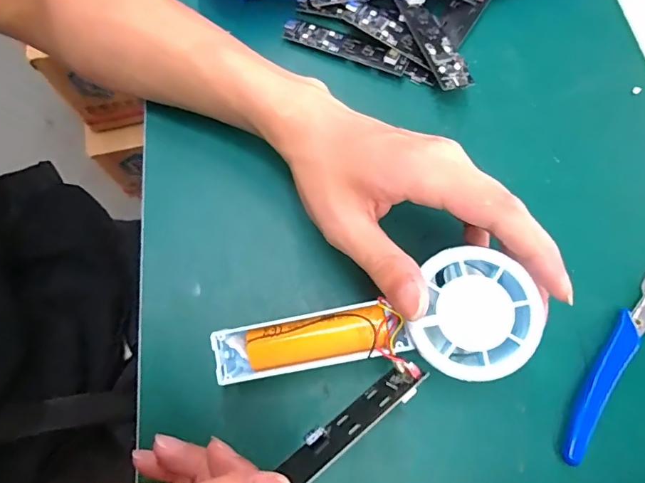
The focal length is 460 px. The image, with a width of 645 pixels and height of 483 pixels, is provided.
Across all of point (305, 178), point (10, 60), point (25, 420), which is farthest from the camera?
point (10, 60)

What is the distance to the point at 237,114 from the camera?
262mm

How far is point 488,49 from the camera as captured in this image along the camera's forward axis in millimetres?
326

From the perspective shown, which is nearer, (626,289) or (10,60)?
(626,289)

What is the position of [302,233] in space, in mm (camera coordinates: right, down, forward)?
(-13, -5, 282)

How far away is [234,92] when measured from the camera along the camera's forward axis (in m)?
0.251

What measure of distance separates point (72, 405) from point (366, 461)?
0.246 m

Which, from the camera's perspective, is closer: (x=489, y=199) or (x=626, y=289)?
(x=489, y=199)

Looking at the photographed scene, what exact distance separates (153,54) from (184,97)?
29 millimetres

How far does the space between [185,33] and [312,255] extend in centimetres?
15.2

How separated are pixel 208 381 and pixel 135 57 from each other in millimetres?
194

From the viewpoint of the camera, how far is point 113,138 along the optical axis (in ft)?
2.473

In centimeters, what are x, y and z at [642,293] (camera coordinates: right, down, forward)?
(18.0, 2.9, 26.7)

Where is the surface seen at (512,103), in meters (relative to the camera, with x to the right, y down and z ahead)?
(0.131, -0.096, 0.319)

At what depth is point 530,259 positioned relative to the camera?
0.196 metres

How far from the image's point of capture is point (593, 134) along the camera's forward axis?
1.001 feet

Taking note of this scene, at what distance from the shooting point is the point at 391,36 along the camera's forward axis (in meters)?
0.315

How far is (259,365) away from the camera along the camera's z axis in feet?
0.761

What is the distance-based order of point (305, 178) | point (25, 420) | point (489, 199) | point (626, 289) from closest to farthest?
1. point (489, 199)
2. point (305, 178)
3. point (626, 289)
4. point (25, 420)

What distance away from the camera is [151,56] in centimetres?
26.5

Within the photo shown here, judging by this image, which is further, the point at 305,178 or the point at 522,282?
the point at 305,178

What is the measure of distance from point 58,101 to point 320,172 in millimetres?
1227

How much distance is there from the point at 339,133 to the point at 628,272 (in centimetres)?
18.7
